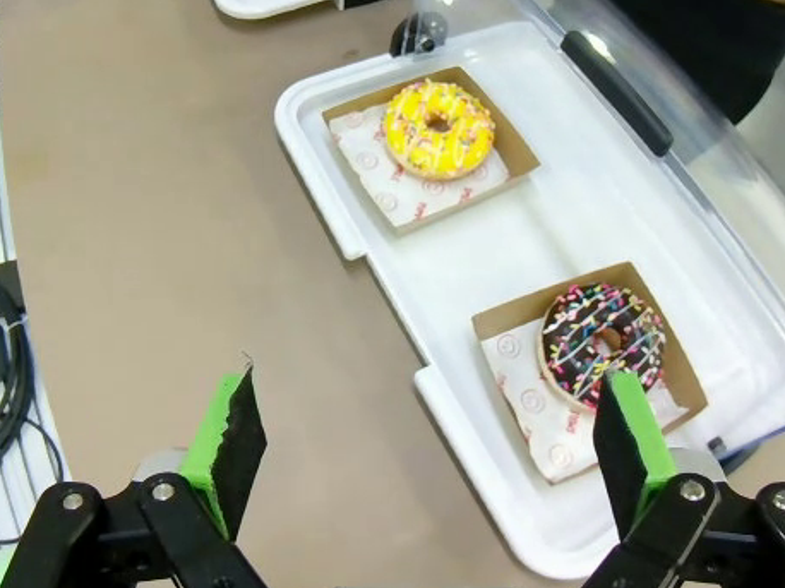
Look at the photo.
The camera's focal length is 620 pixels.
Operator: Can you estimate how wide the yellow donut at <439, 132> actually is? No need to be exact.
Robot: approx. 4 inches
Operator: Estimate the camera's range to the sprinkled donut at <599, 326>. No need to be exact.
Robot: approx. 17 inches
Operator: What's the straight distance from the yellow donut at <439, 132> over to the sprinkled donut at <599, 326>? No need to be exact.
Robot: approx. 8 inches
